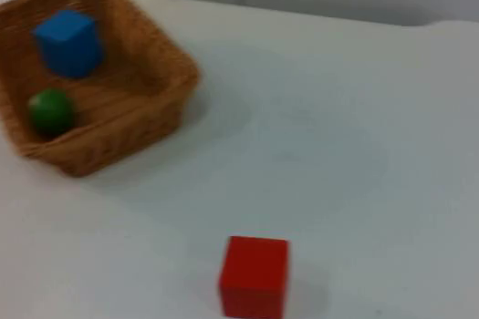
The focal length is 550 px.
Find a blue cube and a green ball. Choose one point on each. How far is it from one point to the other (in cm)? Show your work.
Blue cube: at (67, 38), depth ≈ 61.1 cm
Green ball: at (51, 111), depth ≈ 56.6 cm
Offset in the image plane ≈ 8.9 cm
Depth offset = 61.1 - 56.6 = 4.5 cm
Straight-line distance = √(offset in the image plane² + depth offset²) = √(8.9² + 4.5²) = 10.0 cm
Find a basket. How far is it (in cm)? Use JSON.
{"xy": [124, 125], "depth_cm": 52.6}
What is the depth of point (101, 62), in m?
0.672
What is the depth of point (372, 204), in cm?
52.0
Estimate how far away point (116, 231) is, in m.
0.518
